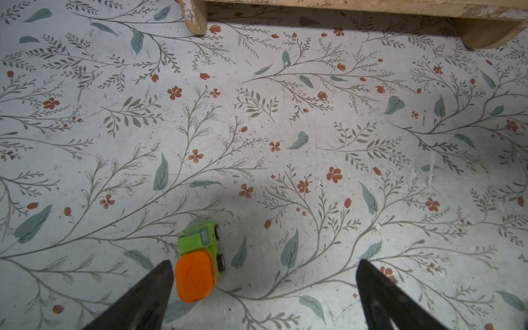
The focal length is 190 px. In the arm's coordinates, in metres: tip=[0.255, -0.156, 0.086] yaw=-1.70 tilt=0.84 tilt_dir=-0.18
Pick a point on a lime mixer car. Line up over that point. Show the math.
Lime mixer car: at (200, 258)
Going straight down, the gripper lands at: (257, 259)
Gap right in the picture ≈ -0.043 m
Gap up in the picture ≈ 0.004 m
Picture right, in the arm's axes = (cos(yaw), sin(yaw)) = (cos(-1.70), sin(-1.70)) = (-0.129, -0.992)
Picture up, in the arm's axes = (-sin(yaw), cos(yaw)) = (0.992, -0.129)
Move = gap right · picture right + gap up · picture up = -0.043 · (-0.129, -0.992) + 0.004 · (0.992, -0.129) = (0.010, 0.042) m
Goal = tip + move = (0.255, -0.156) + (0.010, 0.042) = (0.265, -0.114) m
Distance to move = √(0.010² + 0.042²) = 0.043 m
Lined up to begin with (within 0.02 m)? 0.043 ≥ 0.02, so no
